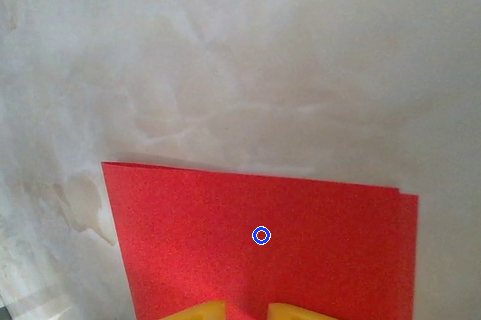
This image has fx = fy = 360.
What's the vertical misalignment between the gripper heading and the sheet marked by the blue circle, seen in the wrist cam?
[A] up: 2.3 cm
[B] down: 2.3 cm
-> [A] up: 2.3 cm
